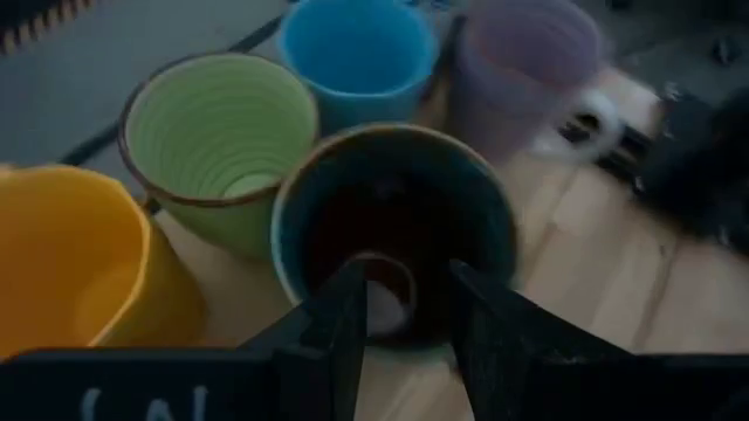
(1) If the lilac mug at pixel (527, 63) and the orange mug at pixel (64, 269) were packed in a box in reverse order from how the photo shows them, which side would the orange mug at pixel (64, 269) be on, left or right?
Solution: Right
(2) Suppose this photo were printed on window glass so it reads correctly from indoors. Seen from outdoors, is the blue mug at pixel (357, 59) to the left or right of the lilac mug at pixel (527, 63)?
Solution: Right
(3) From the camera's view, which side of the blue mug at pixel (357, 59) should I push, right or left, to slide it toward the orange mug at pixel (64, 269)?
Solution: Right
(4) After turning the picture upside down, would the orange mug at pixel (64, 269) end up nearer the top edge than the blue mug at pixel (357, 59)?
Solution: Yes
